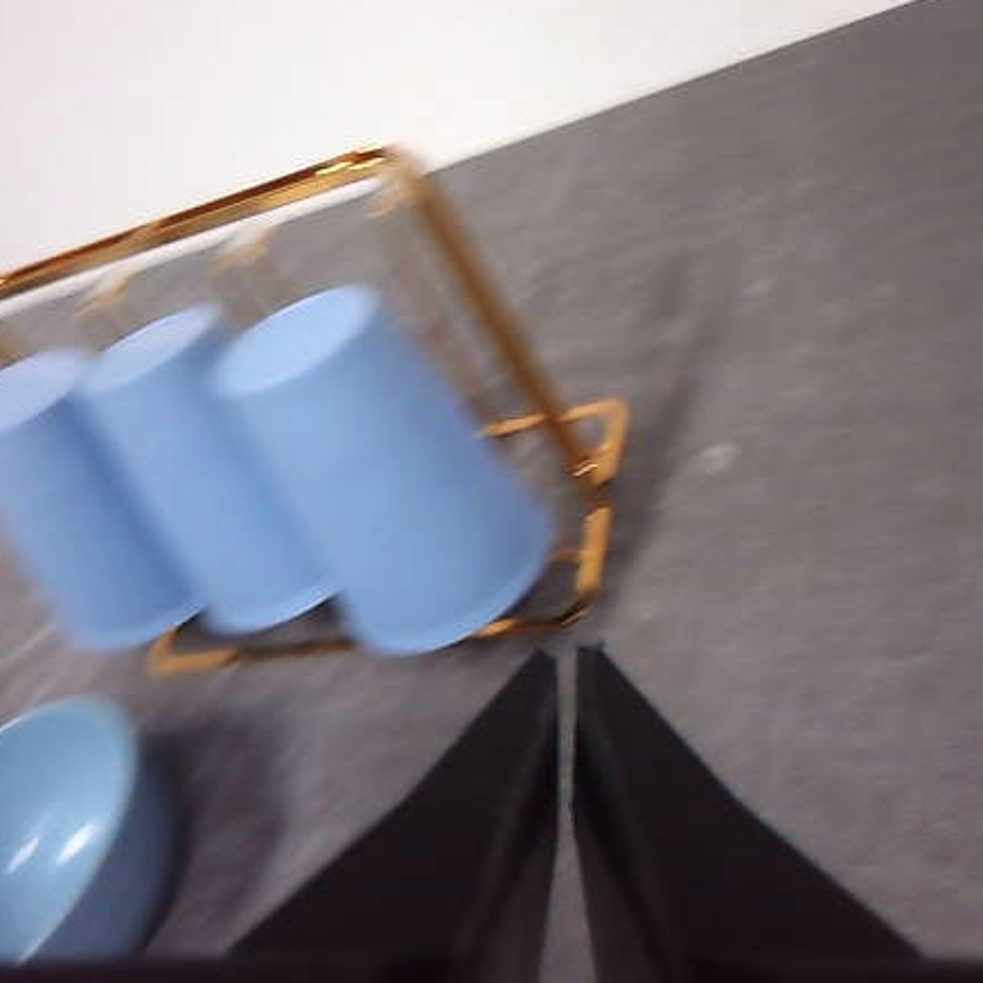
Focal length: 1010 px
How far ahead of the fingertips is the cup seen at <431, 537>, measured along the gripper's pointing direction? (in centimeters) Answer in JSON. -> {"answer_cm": 19.2}
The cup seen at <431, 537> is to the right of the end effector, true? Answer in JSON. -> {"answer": false}
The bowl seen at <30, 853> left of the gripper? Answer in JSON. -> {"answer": true}
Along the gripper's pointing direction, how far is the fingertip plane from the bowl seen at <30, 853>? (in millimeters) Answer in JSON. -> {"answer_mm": 206}
